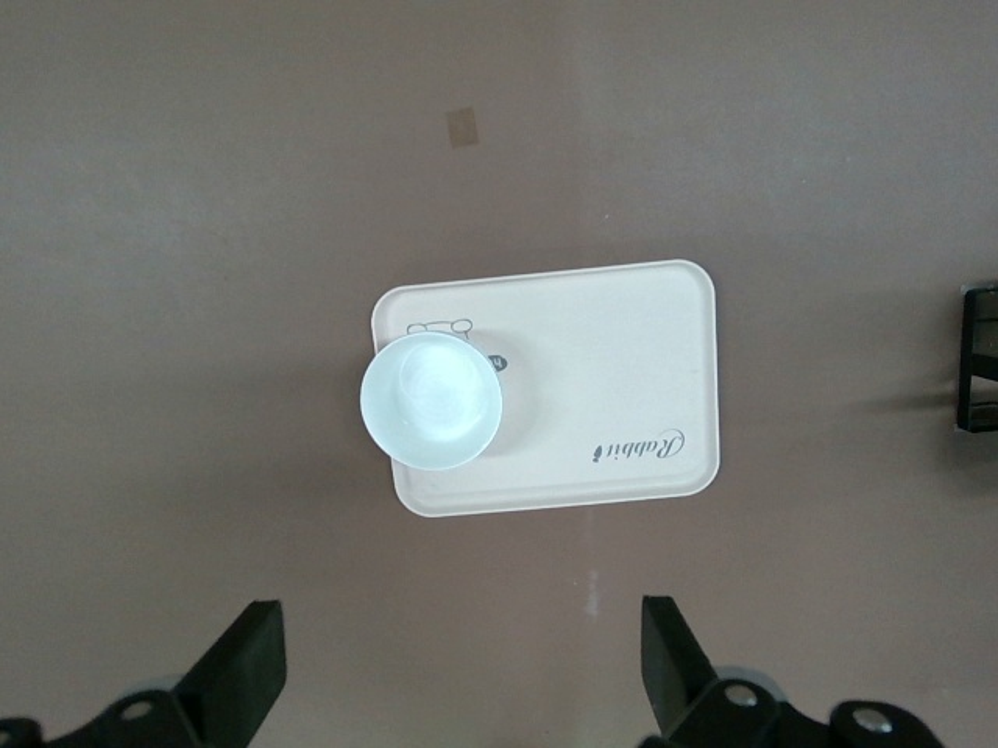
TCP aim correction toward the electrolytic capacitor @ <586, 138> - not in view
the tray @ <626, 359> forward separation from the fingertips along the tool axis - 394 mm
